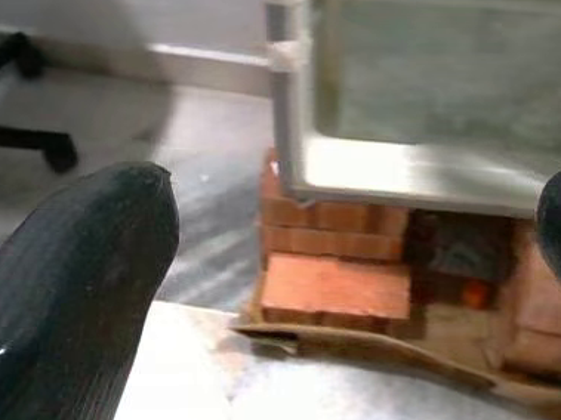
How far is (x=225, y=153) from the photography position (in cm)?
110.4

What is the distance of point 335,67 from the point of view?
702 mm

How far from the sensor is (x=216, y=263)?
0.959 metres

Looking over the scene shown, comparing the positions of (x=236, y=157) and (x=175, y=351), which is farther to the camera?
(x=236, y=157)

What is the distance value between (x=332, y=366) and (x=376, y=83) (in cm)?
39.2

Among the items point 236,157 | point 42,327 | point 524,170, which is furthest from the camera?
point 236,157

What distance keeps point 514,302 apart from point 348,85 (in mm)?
343

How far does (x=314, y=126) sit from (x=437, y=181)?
0.552 ft

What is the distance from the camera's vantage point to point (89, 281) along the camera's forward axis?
7.1cm

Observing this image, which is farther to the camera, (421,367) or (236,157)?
(236,157)

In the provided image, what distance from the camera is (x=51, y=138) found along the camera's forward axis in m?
1.033

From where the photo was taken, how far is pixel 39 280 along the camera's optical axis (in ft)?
0.221

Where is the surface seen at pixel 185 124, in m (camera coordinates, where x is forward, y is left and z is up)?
(1.154, 0.178, 0.163)

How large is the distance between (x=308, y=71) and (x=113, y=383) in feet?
1.944

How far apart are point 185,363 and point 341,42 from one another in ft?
1.596

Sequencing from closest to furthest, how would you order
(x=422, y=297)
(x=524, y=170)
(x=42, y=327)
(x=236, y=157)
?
1. (x=42, y=327)
2. (x=524, y=170)
3. (x=422, y=297)
4. (x=236, y=157)

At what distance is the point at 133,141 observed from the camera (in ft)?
3.718

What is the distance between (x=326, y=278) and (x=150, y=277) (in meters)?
0.772

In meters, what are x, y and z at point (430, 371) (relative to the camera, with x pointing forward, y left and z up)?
(0.831, -0.205, -0.220)

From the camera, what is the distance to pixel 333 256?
0.876m

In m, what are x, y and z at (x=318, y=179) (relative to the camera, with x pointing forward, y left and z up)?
(0.749, -0.048, 0.038)

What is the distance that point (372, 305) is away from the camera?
829mm

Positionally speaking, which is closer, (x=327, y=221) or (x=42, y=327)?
(x=42, y=327)
